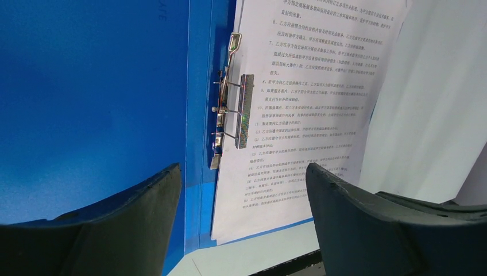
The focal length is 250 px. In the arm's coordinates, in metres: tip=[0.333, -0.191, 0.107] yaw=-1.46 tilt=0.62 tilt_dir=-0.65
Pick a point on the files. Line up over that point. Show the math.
Files: at (310, 75)
Where the gripper would land: (198, 120)
Gap right in the picture ≈ 0.124 m
Gap up in the picture ≈ 0.029 m
Picture right, in the arm's axes = (cos(yaw), sin(yaw)) = (cos(-1.46), sin(-1.46)) = (0.111, -0.994)
Picture up, in the arm's axes = (-sin(yaw), cos(yaw)) = (0.994, 0.111)
Move = gap right × picture right + gap up × picture up = 0.124 × (0.111, -0.994) + 0.029 × (0.994, 0.111) = (0.043, -0.120) m
Goal = tip + move = (0.333, -0.191) + (0.043, -0.120) = (0.376, -0.311) m
Length of the move = √(0.043² + (-0.120)²) = 0.127 m
Lined up before moving (within 0.02 m)? 0.127 ≥ 0.02, so no
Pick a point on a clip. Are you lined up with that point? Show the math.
Clip: at (241, 109)
Where the gripper would land: (198, 120)
Gap right in the picture ≈ 0.034 m
Gap up in the picture ≈ 0.011 m
Picture right, in the arm's axes = (cos(yaw), sin(yaw)) = (cos(-1.46), sin(-1.46)) = (0.111, -0.994)
Picture up, in the arm's axes = (-sin(yaw), cos(yaw)) = (0.994, 0.111)
Move = gap right × picture right + gap up × picture up = 0.034 × (0.111, -0.994) + 0.011 × (0.994, 0.111) = (0.015, -0.033) m
Goal = tip + move = (0.333, -0.191) + (0.015, -0.033) = (0.348, -0.224) m
Length of the move = √(0.015² + (-0.033)²) = 0.036 m
Lined up (within 0.02 m)? 0.036 ≥ 0.02, so no
